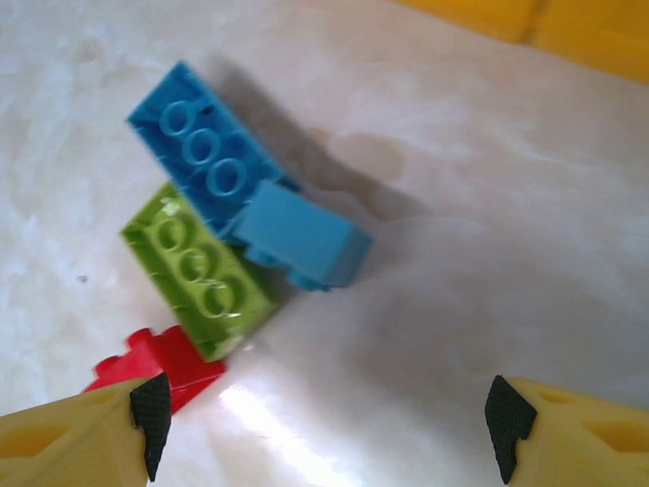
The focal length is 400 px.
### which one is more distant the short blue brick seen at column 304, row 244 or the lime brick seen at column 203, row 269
the lime brick

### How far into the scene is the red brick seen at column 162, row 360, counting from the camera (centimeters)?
12.7 cm

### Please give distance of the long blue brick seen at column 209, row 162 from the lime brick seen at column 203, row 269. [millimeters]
38 mm

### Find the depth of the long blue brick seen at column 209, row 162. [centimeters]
13.8 cm

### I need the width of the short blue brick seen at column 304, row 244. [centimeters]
2.0 cm

